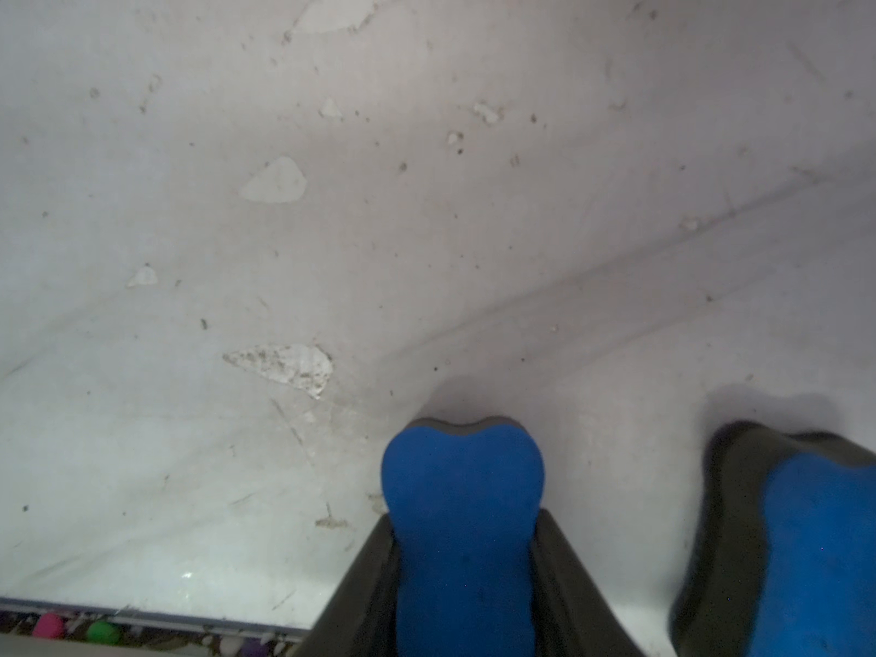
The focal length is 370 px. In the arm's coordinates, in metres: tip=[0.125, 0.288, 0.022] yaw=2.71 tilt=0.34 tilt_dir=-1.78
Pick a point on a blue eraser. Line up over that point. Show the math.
Blue eraser: at (464, 513)
Going straight down, the gripper lands at: (464, 531)
Offset right in the image ≈ 0.001 m
Offset up in the image ≈ 0.013 m
Image right, in the arm's axes = (cos(yaw), sin(yaw)) = (cos(2.71), sin(2.71)) = (-0.908, 0.418)
Image up, in the arm's axes = (-sin(yaw), cos(yaw)) = (-0.418, -0.908)
Move = offset right * image right + offset up * image up = 0.001 * (-0.908, 0.418) + 0.013 * (-0.418, -0.908) = (-0.006, -0.011) m
New position = tip + move = (0.125, 0.288) + (-0.006, -0.011) = (0.119, 0.277) m
Distance to move = sqrt((-0.006)^2 + (-0.011)^2) = 0.013 m
Lined up before moving (within 0.02 m)? 0.013 < 0.02, so yes
